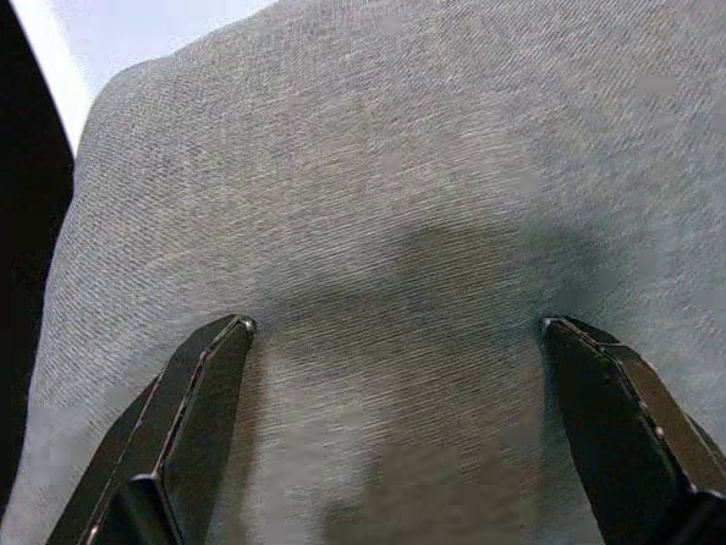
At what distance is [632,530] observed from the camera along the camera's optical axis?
0.252 feet

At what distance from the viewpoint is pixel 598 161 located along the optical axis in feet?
0.35

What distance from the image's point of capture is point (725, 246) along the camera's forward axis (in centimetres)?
10.9

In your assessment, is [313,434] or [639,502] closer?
[639,502]

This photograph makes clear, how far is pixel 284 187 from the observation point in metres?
0.11

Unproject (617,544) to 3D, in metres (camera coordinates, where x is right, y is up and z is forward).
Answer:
(0.041, -0.044, 0.080)

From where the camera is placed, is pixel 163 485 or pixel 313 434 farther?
pixel 313 434

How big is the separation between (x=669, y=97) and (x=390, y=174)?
64 mm

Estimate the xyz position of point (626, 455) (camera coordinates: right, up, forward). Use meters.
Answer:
(0.042, -0.029, 0.078)

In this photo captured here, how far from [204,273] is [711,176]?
0.377 ft

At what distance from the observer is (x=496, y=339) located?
4.10 inches

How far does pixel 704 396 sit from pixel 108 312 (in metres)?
0.13

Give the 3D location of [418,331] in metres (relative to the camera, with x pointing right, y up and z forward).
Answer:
(0.011, -0.012, 0.103)

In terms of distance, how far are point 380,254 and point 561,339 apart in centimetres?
4.0

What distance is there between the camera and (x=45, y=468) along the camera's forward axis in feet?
0.34

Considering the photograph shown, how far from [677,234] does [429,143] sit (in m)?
0.06

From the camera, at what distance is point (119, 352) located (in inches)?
4.14

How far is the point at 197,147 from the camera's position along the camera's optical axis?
114 mm

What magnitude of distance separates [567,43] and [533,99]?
1.6 centimetres

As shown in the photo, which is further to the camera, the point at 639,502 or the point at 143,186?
the point at 143,186

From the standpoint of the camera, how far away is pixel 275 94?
114mm
